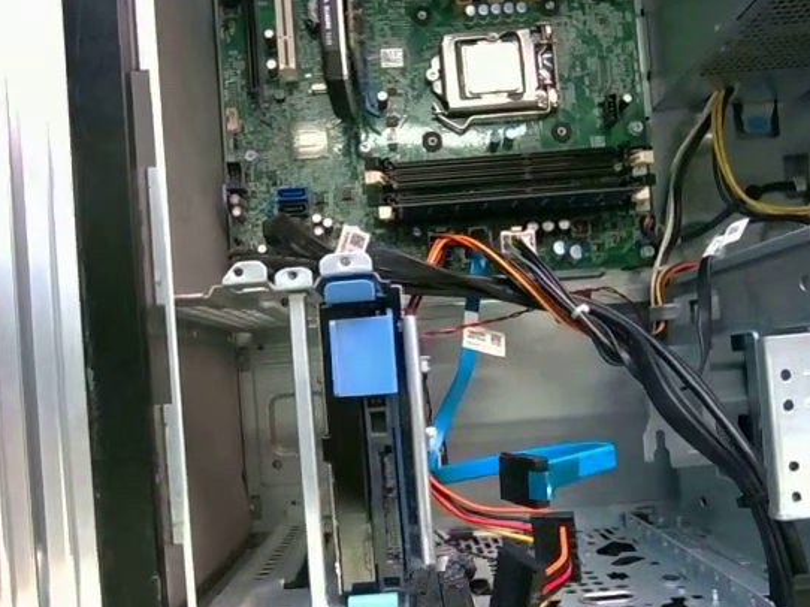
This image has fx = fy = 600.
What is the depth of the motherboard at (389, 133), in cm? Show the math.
Physical size ≈ 24.1 cm
Edge pixels: (226, 133), (646, 133)
Size in pixels = 646 − 226 = 420 px
Depth = focal length × physical size / size in pixels = 600 × 24.1 / 420 = 34.4 cm
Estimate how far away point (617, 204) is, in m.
0.340
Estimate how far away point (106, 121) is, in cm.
18.3
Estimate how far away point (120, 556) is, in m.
0.181
